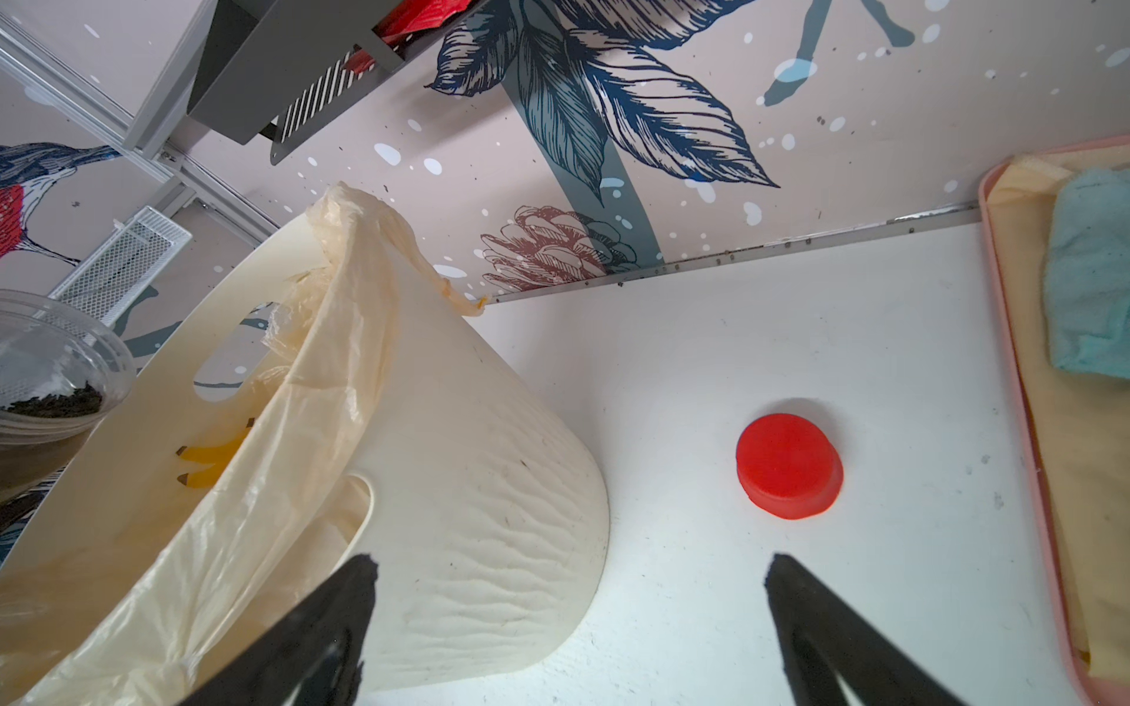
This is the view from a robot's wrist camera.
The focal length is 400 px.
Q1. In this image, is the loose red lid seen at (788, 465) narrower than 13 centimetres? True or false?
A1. True.

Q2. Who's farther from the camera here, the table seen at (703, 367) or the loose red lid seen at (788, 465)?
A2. The table.

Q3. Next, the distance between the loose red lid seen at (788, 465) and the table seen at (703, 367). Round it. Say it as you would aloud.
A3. Thirteen centimetres.

